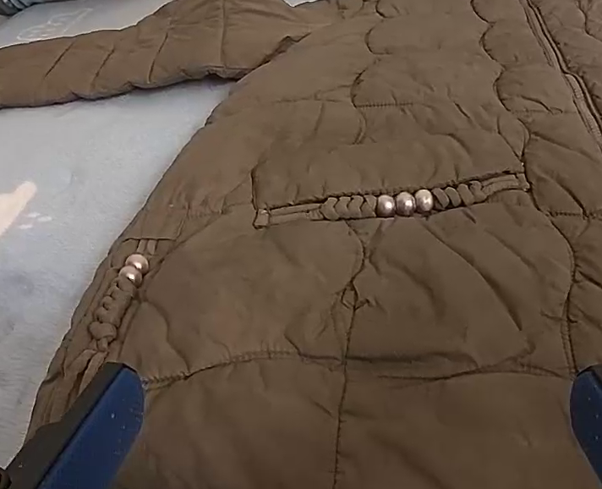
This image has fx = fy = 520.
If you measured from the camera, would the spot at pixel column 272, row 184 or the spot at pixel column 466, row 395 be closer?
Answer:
the spot at pixel column 466, row 395
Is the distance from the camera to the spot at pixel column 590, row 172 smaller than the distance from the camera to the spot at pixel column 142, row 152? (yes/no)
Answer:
yes
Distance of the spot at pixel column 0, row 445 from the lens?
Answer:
about 22.0 cm
